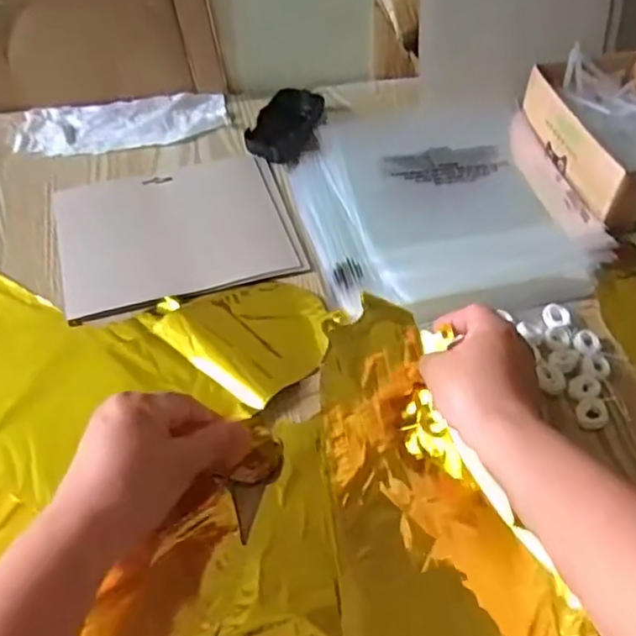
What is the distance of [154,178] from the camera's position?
0.64 meters

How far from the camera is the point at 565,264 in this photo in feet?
1.78

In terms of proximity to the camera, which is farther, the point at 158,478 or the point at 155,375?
the point at 155,375

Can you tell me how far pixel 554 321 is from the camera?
0.50 m

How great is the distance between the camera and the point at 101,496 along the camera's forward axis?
1.055 feet

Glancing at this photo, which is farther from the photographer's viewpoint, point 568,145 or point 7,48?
point 7,48

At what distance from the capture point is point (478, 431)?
356 millimetres

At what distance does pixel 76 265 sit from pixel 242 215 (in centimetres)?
15.6

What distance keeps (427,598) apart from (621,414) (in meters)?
0.20

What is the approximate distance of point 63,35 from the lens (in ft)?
2.27

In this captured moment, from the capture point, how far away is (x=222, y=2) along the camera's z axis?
26.92 inches

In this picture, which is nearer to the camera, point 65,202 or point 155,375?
point 155,375

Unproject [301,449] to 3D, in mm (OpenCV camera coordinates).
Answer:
(-11, 90, 438)

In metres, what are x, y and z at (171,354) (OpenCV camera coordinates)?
(-0.111, 0.028, 0.488)

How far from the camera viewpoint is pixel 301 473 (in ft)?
1.40

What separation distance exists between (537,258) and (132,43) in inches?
19.09

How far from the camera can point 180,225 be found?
1.992ft

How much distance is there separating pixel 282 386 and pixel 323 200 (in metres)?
0.20

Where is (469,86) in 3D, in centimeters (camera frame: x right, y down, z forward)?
(16.3, -24.8, 69.2)

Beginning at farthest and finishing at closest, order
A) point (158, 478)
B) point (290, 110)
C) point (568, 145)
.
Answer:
point (290, 110) → point (568, 145) → point (158, 478)

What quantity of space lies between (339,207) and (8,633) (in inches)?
16.71

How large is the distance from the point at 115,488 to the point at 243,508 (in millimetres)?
105

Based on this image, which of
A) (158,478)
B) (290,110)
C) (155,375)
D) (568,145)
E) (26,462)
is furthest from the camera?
(290,110)
